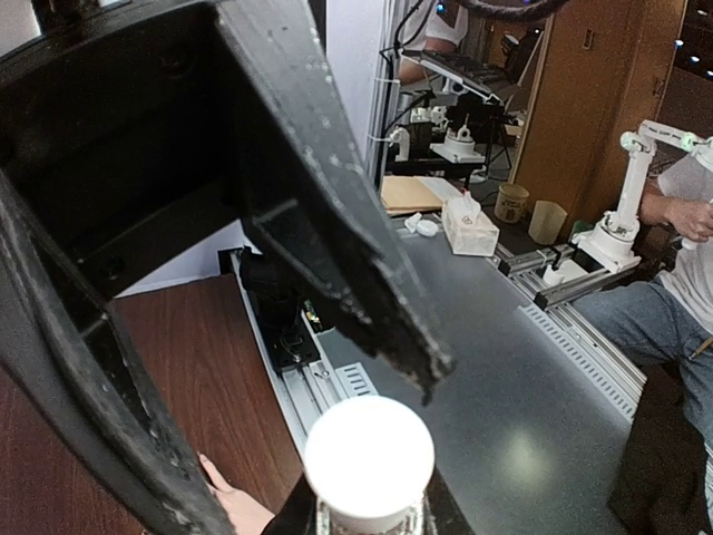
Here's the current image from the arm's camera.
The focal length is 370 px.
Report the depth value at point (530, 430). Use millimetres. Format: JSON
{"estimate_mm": 453}

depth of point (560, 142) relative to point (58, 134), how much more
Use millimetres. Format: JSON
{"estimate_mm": 2277}

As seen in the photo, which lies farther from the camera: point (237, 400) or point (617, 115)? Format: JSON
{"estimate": "point (617, 115)"}

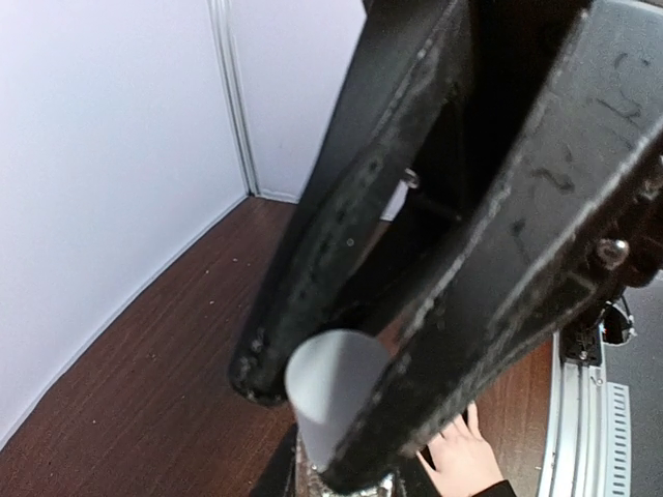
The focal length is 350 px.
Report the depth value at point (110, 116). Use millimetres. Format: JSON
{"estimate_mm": 482}

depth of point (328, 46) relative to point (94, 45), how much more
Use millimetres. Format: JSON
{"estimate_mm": 185}

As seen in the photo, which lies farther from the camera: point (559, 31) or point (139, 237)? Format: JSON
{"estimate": "point (139, 237)"}

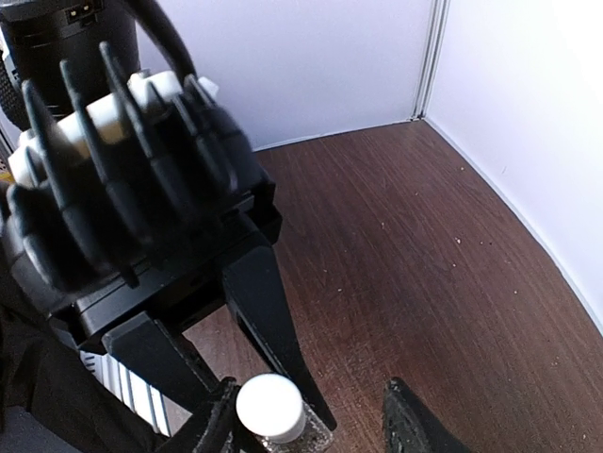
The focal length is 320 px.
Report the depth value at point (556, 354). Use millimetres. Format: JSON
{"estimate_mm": 377}

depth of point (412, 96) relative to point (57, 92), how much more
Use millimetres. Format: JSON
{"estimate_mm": 697}

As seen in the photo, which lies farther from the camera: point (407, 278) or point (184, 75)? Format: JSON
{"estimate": "point (407, 278)"}

